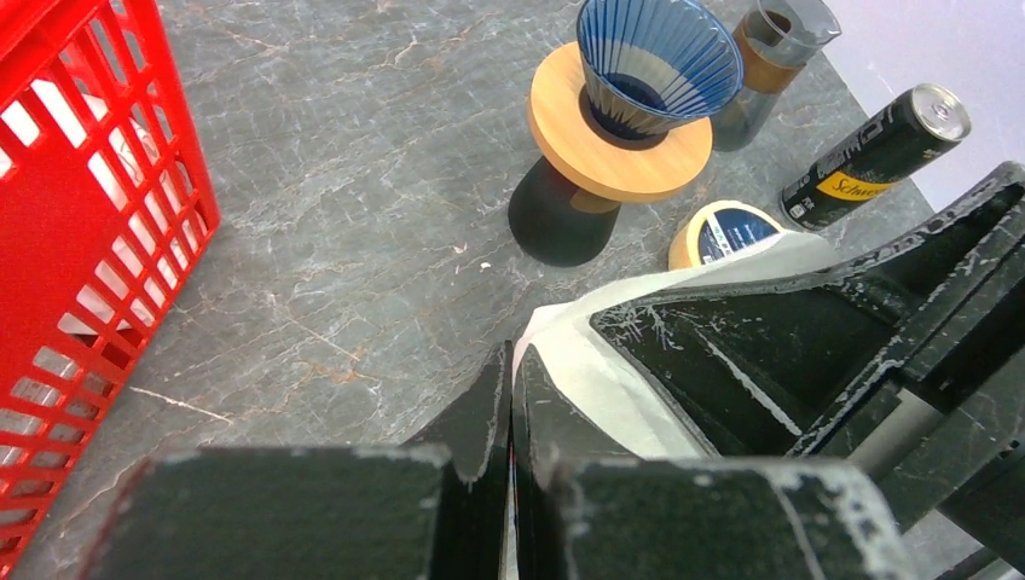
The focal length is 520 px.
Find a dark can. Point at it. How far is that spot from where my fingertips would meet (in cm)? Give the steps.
Where the fingertips would meet: at (514, 356), depth ≈ 14.9 cm
Dark can: at (920, 126), depth ≈ 38.3 cm
Forward = object depth - fingertip depth = 38.3 - 14.9 = 23.4 cm
Right of the fingertips ≈ 29.8 cm
Down from the fingertips ≈ -14.1 cm
Total distance = sqrt(forward^2 + right^2 + down^2) = sqrt(23.4^2 + 29.8^2 + (-14.1)^2) = 40.4 cm
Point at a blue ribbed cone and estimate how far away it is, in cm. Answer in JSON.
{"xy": [664, 69], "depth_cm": 32.2}
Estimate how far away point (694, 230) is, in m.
0.44
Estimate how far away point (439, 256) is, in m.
0.42
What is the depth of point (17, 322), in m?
0.22
